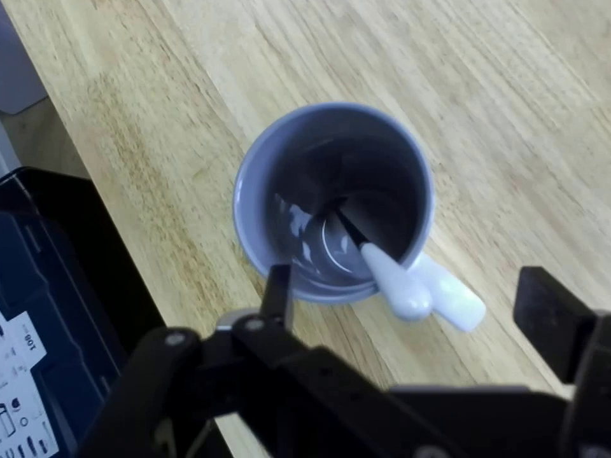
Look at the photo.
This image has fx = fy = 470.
How far apart are pixel (398, 125) and the dark toolbox seen at (70, 255) in real space, point to point (centimeters)? Answer: 63.5 cm
Has the spoon seen at (395, 281) got more than 34 cm of space between it and the camera? Answer: nope
what is distance of the dark toolbox seen at (70, 255) to the camera
(in centimeters) Answer: 68.9 cm
What's the z-distance of pixel (138, 151) from the camera (centimeters)? Answer: 36.5 cm
What's the range from the camera to pixel (108, 355) (centimeters)? Answer: 63.5 cm
What is the distance between the camera and pixel (6, 287) (centimeters)? Answer: 63.5 cm
In this image, is pixel (252, 352) over 20 cm away from the camera? Answer: nope
How far is pixel (323, 366) from me, looking through this camera (centimeters)? Answer: 9.4 cm
